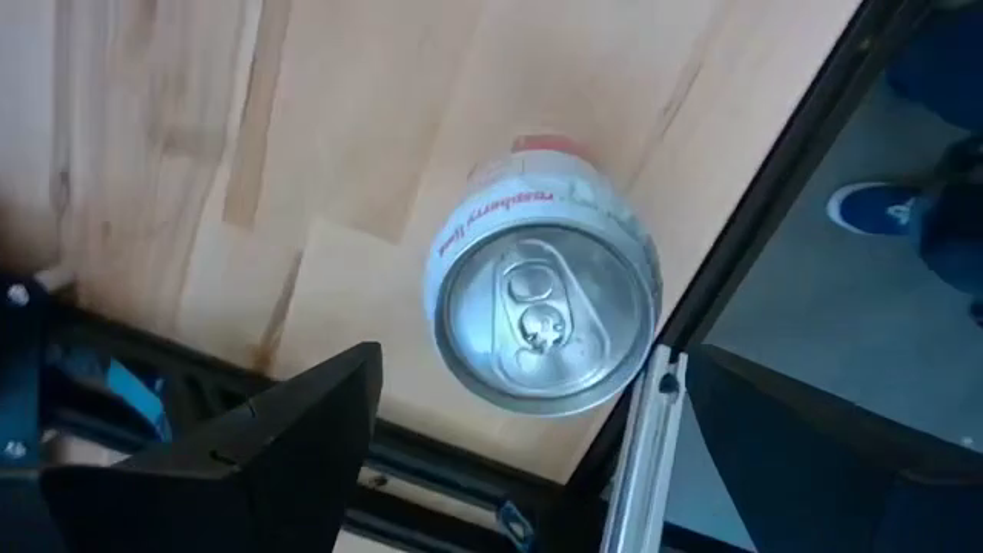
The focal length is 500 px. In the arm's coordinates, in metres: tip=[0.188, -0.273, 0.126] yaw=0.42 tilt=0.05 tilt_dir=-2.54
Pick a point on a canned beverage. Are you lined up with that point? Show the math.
Canned beverage: at (541, 283)
Spot straight below the gripper: (538, 339)
Error right in the image ≈ 0.000 m
Error up in the image ≈ 0.014 m
Image right, in the arm's axes = (cos(yaw), sin(yaw)) = (cos(0.42), sin(0.42)) = (0.913, 0.408)
Image up, in the arm's axes = (-sin(yaw), cos(yaw)) = (-0.408, 0.913)
Move = error right × image right + error up × image up = 0.000 × (0.913, 0.408) + 0.014 × (-0.408, 0.913) = (-0.006, 0.013) m
New position = tip + move = (0.188, -0.273) + (-0.006, 0.013) = (0.182, -0.260) m
Distance to move = √((-0.006)² + 0.013²) = 0.014 m
Lined up (within 0.02 m)? 0.014 < 0.02, so yes
